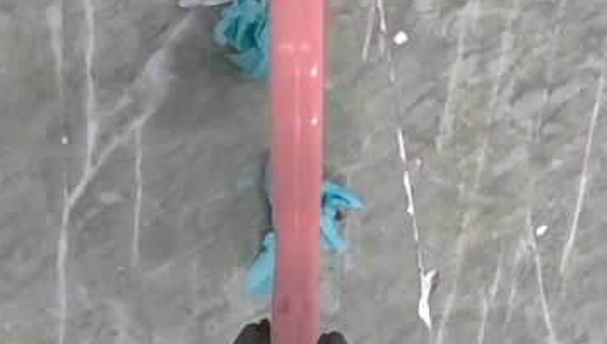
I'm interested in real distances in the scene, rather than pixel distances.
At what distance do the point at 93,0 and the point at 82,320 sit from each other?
0.427 feet

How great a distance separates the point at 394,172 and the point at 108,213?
0.141 metres

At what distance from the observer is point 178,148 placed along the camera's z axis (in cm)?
32.2

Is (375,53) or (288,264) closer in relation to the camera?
(288,264)

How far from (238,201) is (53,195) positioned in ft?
0.260

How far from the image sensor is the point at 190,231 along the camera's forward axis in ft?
1.076

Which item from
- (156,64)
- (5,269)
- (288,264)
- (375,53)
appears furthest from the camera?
(375,53)

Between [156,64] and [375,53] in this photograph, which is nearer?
[156,64]

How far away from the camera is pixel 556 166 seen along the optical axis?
41.9 centimetres

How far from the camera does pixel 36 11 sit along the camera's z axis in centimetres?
29.4

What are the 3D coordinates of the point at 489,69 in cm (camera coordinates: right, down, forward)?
(9.8, -5.3, 39.2)

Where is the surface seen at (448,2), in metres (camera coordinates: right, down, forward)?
(0.073, -0.083, 0.376)

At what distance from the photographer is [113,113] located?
30.9 centimetres

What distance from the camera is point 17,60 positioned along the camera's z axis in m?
0.292

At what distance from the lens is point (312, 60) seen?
0.137m

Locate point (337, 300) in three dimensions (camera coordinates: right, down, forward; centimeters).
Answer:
(1.7, 6.4, 36.4)

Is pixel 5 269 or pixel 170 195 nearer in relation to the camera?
pixel 5 269

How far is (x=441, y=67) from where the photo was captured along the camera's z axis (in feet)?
1.242

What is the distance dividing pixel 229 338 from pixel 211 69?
122mm

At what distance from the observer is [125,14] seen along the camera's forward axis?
1.013 feet

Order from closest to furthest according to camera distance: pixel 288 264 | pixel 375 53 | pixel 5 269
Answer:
1. pixel 288 264
2. pixel 5 269
3. pixel 375 53

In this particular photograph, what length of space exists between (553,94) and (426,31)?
0.091 m

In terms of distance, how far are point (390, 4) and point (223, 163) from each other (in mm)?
112
